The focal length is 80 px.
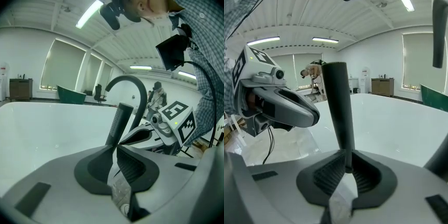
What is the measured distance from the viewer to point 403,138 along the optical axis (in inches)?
19.21

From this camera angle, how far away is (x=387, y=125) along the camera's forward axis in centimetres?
60.5

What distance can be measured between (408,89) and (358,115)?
286.7cm

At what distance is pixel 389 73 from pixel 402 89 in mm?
866

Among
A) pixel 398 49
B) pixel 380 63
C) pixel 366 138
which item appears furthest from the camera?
pixel 380 63

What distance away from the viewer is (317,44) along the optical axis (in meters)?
3.567

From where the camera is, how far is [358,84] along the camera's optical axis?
3933 millimetres

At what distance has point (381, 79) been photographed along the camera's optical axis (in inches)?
101.04

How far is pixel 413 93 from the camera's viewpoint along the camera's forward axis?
195.2 cm

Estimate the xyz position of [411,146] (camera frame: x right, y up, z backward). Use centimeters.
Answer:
(59.2, -29.2, -42.4)

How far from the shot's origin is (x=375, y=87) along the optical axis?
2.923 meters

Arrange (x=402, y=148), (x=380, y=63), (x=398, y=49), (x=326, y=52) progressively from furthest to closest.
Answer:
(x=326, y=52)
(x=380, y=63)
(x=398, y=49)
(x=402, y=148)

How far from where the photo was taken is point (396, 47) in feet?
6.099

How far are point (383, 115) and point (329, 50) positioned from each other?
524.3 centimetres

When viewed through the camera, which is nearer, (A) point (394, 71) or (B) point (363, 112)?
(B) point (363, 112)

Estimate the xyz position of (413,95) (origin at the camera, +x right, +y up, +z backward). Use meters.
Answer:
(2.763, 0.594, -1.953)

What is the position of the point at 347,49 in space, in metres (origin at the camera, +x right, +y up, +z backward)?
(0.563, 3.762, -3.876)

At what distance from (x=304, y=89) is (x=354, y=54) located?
11.616 feet

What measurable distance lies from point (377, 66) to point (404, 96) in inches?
68.53

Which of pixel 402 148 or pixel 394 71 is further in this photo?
pixel 394 71

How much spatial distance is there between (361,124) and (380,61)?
338.0cm

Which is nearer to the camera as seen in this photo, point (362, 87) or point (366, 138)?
point (366, 138)

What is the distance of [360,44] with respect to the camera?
10.168 feet
